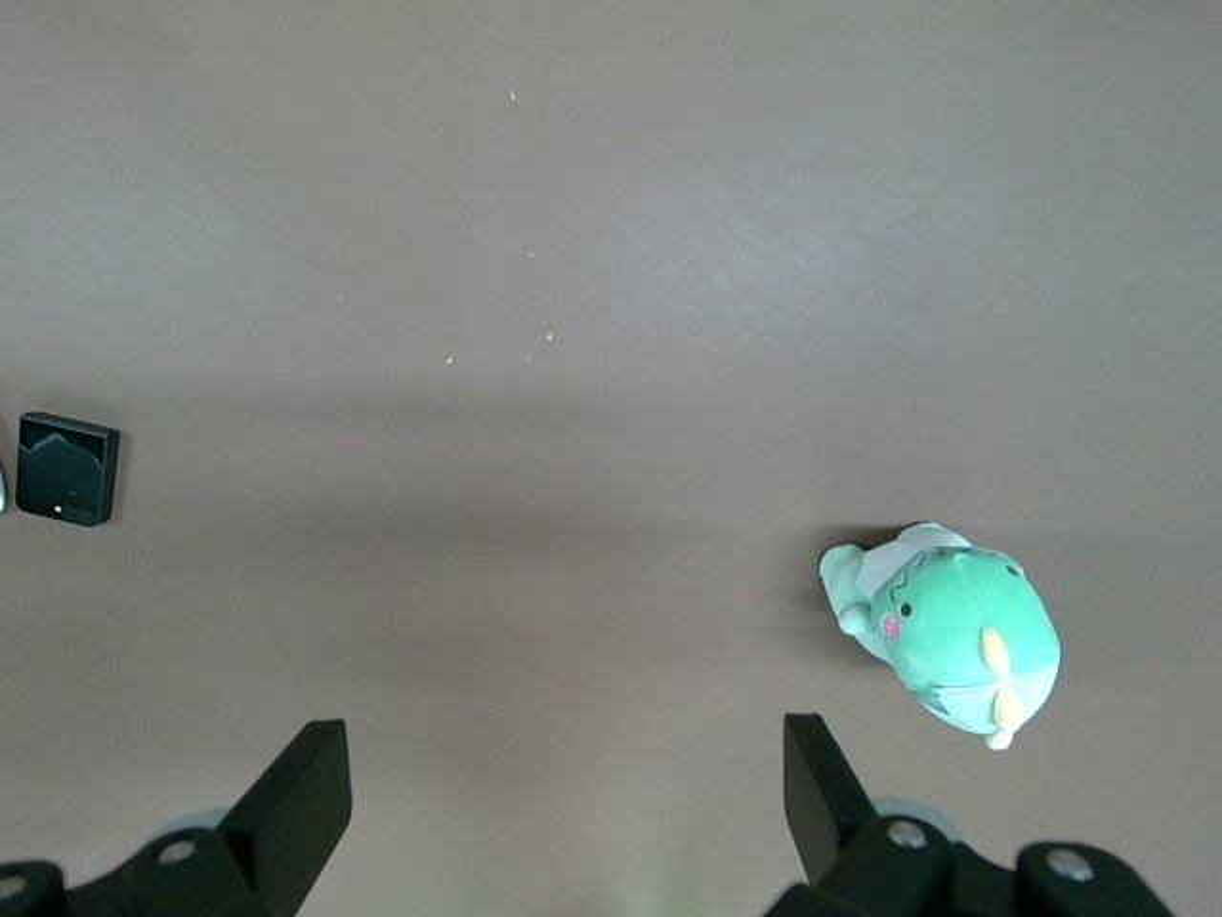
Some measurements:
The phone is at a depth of 598 mm.
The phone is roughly 80 mm across.
